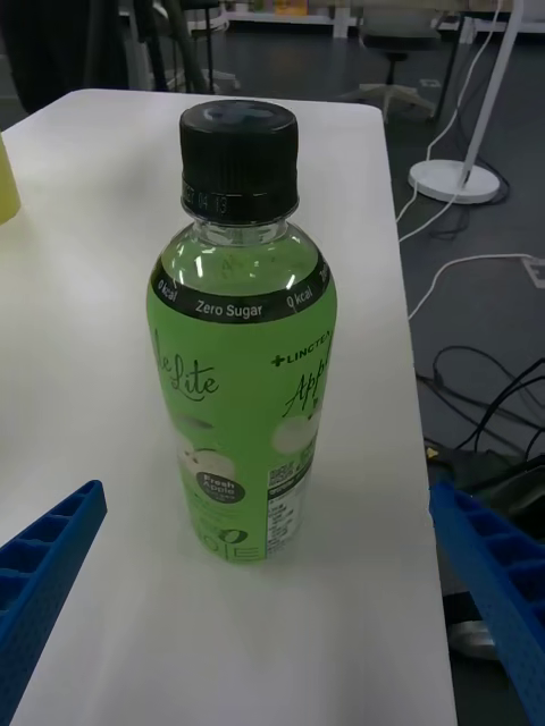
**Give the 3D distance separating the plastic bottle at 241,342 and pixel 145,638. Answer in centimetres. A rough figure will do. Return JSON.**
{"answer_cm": 17}

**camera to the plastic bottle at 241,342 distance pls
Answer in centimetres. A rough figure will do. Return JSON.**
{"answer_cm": 12}

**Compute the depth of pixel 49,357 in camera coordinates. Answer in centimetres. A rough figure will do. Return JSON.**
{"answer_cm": 34}

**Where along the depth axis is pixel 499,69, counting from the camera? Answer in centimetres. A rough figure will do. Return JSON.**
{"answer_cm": 187}

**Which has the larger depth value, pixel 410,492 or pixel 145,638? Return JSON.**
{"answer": "pixel 410,492"}

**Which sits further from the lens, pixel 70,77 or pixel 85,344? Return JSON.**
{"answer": "pixel 70,77"}

